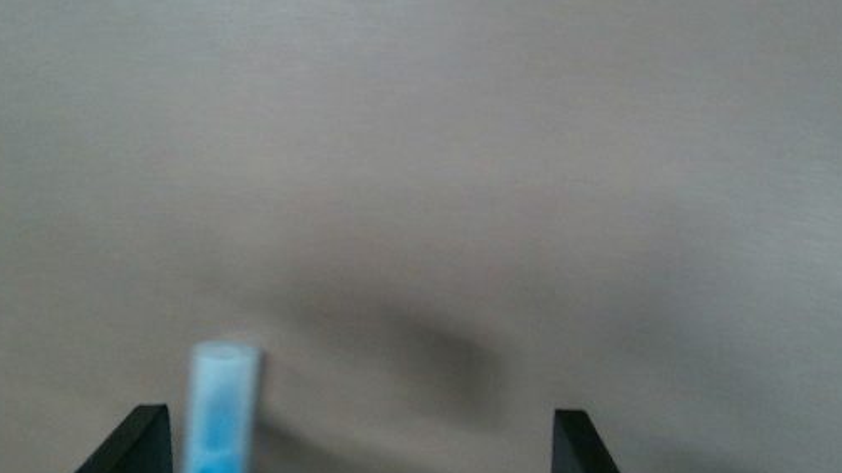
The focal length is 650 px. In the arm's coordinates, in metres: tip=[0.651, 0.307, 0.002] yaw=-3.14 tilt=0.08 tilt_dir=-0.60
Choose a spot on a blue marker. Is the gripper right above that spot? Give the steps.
Blue marker: pixel (223, 366)
Where the gripper would land: (371, 415)
Error right in the image ≈ -0.036 m
Error up in the image ≈ 0.015 m
Image right, in the arm's axes = (cos(yaw), sin(yaw)) = (cos(-3.14), sin(-3.14)) = (-1.000, -0.002)
Image up, in the arm's axes = (-sin(yaw), cos(yaw)) = (0.002, -1.000)
Move = error right × image right + error up × image up = -0.036 × (-1.000, -0.002) + 0.015 × (0.002, -1.000) = (0.036, -0.015) m
Target = tip + move = (0.651, 0.307) + (0.036, -0.015) = (0.687, 0.292) m
Distance to move = √(0.036² + (-0.015)²) = 0.039 m
Lined up (within 0.02 m)? 0.039 ≥ 0.02, so no
